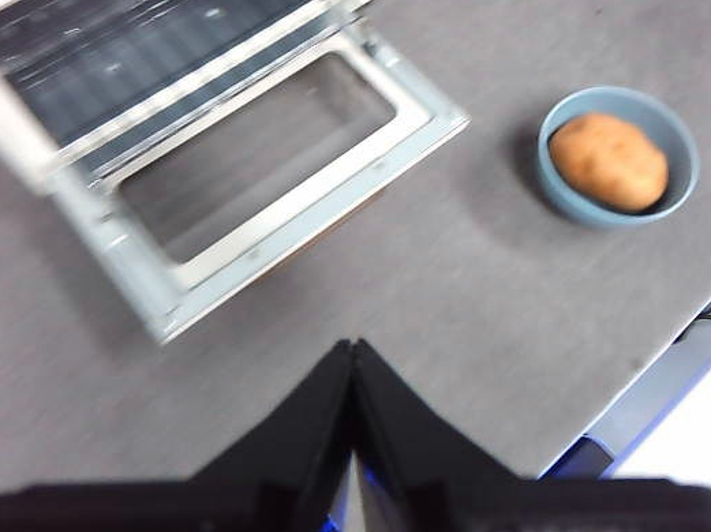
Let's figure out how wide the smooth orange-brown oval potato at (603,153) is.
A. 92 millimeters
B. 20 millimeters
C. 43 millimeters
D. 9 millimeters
A.
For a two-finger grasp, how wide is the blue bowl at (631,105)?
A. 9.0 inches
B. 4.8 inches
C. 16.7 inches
B.
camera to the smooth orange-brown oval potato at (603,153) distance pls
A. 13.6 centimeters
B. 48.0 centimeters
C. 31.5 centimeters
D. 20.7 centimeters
B.
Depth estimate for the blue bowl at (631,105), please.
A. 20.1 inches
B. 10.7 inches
A.
